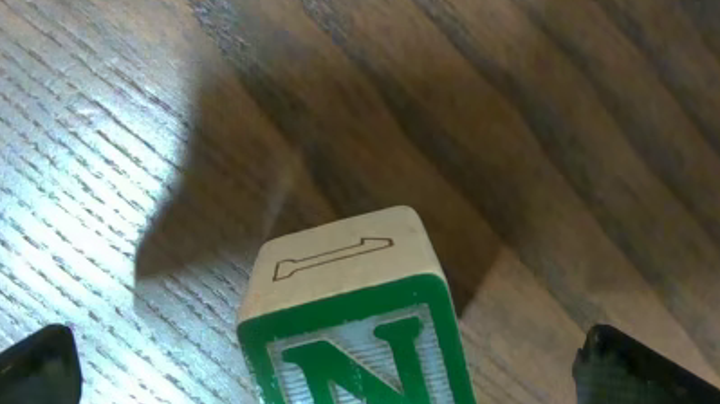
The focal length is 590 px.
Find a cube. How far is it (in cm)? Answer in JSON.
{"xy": [347, 325], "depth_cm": 7.9}
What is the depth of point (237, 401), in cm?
11.5
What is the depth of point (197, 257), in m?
0.109
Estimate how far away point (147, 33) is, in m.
0.101
